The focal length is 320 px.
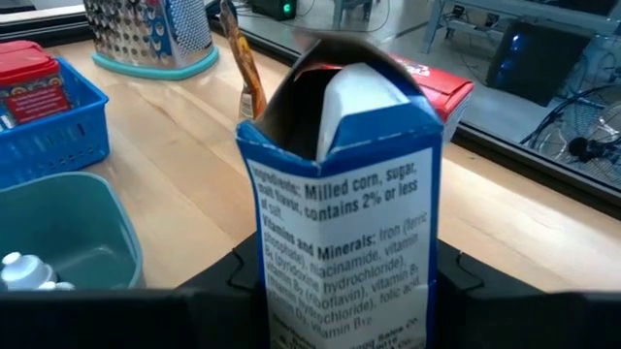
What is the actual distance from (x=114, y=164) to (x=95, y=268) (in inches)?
4.37

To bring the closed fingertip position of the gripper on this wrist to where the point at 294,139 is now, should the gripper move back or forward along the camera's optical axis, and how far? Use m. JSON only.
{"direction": "back", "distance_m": 0.038}

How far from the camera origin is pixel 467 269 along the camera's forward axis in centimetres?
6.6

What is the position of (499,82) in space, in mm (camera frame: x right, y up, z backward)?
(1449, 687, -2394)

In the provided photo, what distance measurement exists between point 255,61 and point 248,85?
218 millimetres

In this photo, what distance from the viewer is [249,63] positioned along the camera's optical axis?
10.34 inches

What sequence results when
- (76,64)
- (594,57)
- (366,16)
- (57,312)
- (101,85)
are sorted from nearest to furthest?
(57,312) < (101,85) < (76,64) < (594,57) < (366,16)

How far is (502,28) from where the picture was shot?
2.435 metres

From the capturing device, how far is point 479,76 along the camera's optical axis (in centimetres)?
255.9

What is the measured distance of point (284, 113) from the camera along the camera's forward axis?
7.0 centimetres

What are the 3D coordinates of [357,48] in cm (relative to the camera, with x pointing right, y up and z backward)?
(1.0, 2.6, -6.6)

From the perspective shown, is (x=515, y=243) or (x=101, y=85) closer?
(x=515, y=243)

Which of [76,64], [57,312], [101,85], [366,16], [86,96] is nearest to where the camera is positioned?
[57,312]

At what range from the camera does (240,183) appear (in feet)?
0.884

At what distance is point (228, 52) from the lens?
18.82 inches

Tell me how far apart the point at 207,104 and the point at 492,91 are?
8.444 ft

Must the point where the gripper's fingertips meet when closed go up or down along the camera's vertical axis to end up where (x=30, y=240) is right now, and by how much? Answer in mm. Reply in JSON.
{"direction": "down", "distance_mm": 22}

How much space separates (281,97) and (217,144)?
251mm

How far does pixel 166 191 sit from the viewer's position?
257 millimetres

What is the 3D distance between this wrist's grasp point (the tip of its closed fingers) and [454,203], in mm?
195

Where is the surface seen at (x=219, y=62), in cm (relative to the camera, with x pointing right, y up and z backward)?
(-12.8, 15.7, -44.9)

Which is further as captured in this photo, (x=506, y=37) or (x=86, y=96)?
(x=506, y=37)

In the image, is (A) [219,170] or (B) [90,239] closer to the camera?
(B) [90,239]

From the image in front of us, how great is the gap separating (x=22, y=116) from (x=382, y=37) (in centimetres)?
329.2

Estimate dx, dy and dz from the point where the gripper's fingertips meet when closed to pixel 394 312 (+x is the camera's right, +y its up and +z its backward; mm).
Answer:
(4, -6, 54)

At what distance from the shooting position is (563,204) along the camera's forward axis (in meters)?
0.276

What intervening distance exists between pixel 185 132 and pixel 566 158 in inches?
61.03
